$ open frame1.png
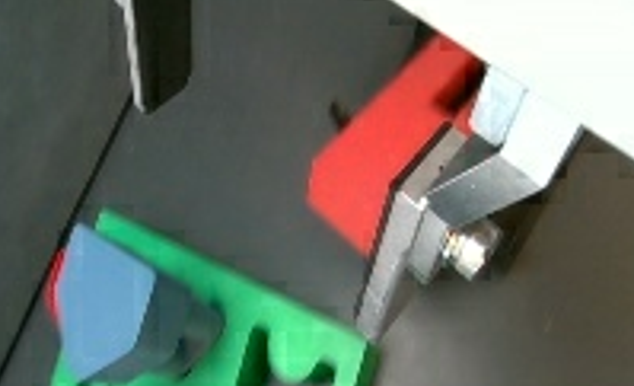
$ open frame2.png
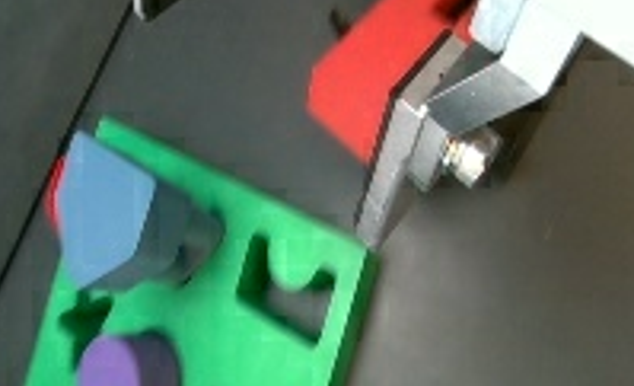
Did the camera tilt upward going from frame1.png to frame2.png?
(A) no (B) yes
A
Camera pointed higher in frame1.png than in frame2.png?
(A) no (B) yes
B
